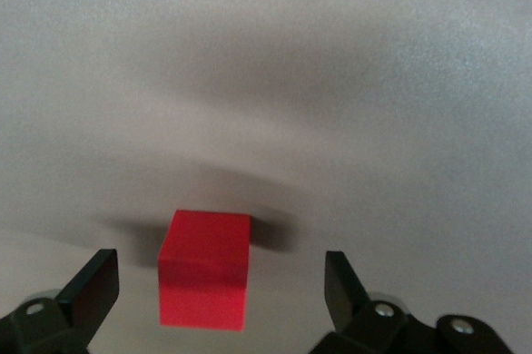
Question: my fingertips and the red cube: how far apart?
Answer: roughly 4.0 centimeters

